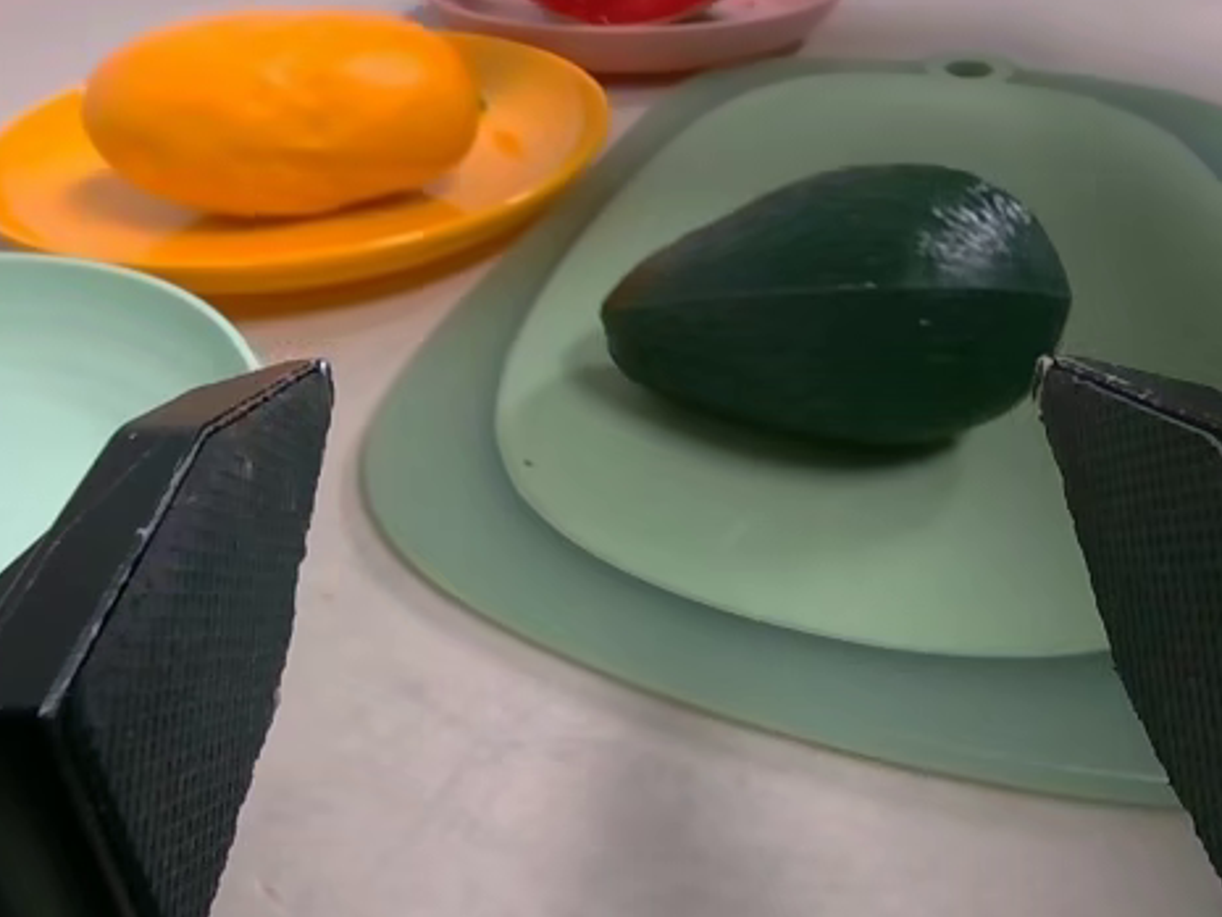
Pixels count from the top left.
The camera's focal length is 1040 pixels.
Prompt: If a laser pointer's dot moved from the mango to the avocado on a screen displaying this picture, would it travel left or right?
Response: right

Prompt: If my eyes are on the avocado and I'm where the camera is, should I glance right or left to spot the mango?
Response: left

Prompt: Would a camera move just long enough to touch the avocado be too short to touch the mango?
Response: yes

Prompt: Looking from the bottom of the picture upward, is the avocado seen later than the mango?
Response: no

